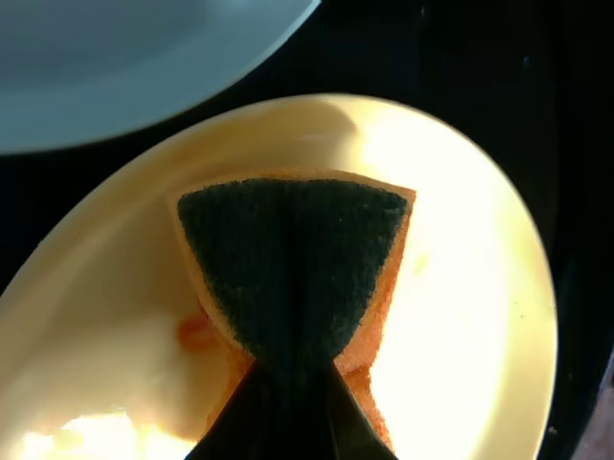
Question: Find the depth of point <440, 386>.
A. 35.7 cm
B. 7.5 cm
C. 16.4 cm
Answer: C

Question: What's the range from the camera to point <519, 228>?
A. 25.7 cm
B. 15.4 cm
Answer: B

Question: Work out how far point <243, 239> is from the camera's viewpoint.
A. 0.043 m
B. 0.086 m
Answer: B

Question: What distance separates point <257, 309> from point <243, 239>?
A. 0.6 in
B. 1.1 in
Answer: A

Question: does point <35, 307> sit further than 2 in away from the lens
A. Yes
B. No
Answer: A

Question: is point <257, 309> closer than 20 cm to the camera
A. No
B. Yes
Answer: B

